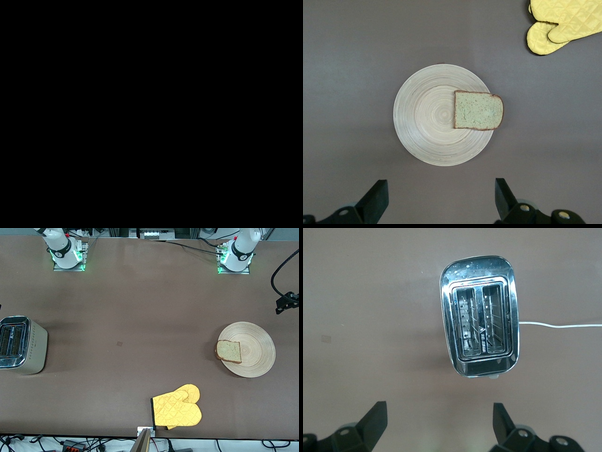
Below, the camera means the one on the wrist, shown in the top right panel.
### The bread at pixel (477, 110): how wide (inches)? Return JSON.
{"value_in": 5.5}

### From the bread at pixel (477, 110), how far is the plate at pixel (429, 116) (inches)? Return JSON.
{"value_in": 6.0}

